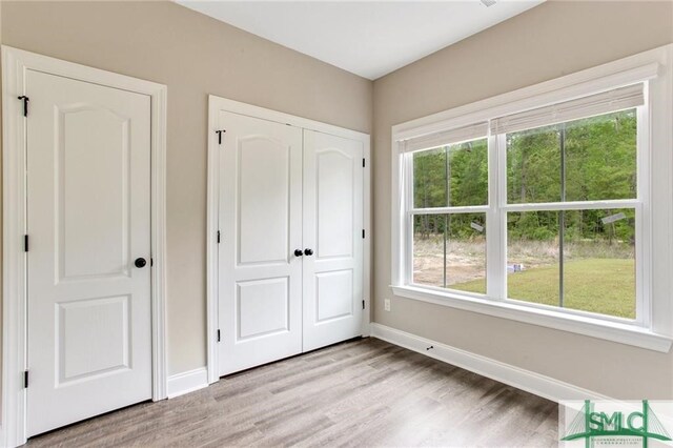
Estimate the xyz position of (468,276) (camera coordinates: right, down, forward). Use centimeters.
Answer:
(116, 46, 288)

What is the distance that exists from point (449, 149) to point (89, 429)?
10.9 ft

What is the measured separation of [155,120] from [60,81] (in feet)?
1.69

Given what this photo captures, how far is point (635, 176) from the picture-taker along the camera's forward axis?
2.03m

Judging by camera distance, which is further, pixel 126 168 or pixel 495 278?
pixel 495 278

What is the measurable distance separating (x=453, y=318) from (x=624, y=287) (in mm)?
1203

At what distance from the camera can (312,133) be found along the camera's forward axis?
10.2ft

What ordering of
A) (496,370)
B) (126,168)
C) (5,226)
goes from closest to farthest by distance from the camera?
(5,226) < (126,168) < (496,370)

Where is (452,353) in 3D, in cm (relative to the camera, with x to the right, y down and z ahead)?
(101, 113, 286)

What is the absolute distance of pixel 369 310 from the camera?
362cm

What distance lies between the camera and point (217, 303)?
254 cm

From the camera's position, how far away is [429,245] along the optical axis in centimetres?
320

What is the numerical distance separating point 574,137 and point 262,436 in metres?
2.81

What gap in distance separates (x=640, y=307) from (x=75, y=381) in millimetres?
3465

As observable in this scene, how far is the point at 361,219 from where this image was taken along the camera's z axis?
354cm

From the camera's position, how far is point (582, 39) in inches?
85.7

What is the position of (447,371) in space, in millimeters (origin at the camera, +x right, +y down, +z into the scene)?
(914, 1217, 2707)

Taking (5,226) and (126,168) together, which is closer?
(5,226)

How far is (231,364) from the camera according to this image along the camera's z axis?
2619 millimetres

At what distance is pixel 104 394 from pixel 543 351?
2.95 m

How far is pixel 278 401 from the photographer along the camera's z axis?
7.42 ft

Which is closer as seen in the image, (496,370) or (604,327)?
(604,327)

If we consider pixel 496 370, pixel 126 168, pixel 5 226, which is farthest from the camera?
pixel 496 370
